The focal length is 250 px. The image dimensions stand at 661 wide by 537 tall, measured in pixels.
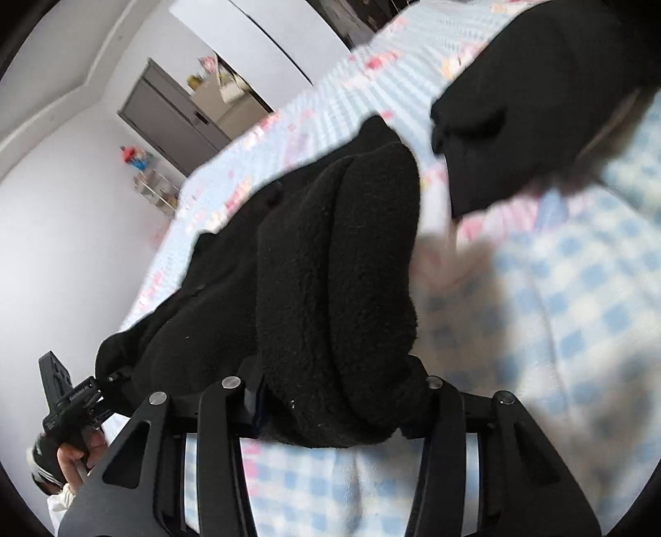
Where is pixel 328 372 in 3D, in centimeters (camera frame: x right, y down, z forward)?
(0.0, 2.7, 6.7)

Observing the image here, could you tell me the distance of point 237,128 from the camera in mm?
1807

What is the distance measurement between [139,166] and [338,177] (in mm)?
3344

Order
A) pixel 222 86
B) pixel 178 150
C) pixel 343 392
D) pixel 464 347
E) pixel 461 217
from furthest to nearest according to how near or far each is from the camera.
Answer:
pixel 178 150
pixel 222 86
pixel 461 217
pixel 464 347
pixel 343 392

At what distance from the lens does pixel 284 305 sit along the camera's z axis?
0.076m

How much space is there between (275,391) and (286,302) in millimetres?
31

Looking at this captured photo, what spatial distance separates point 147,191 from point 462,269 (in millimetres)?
3149

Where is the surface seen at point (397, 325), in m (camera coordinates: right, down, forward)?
(0.019, 0.014, 0.068)

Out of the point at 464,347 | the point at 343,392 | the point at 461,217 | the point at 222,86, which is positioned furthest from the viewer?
the point at 222,86

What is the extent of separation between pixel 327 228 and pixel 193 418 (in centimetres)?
7.5

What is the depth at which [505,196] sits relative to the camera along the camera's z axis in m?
0.135

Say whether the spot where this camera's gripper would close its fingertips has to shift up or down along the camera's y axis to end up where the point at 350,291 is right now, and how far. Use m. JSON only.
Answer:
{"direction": "up", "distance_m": 0.032}

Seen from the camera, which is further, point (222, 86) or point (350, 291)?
point (222, 86)

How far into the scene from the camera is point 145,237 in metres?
2.153

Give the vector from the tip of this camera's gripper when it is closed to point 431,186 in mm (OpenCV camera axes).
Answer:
(82, -108, 58)

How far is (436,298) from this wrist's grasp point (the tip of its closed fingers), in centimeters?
6.4

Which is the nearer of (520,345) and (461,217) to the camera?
(520,345)

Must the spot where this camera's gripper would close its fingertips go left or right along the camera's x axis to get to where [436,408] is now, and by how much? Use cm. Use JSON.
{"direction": "right", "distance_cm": 3.2}

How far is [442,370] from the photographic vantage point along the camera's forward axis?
11.2 cm

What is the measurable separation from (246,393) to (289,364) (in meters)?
0.022

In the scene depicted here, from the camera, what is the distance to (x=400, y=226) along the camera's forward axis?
0.072m

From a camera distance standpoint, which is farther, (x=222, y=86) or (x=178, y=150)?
(x=178, y=150)

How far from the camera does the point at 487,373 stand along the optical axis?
0.313 ft

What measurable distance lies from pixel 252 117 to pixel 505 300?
2.188m

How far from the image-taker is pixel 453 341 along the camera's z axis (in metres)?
0.116

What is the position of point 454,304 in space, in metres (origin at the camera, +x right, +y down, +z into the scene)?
(0.068, 0.017, 0.127)

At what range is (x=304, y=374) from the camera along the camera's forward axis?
0.223ft
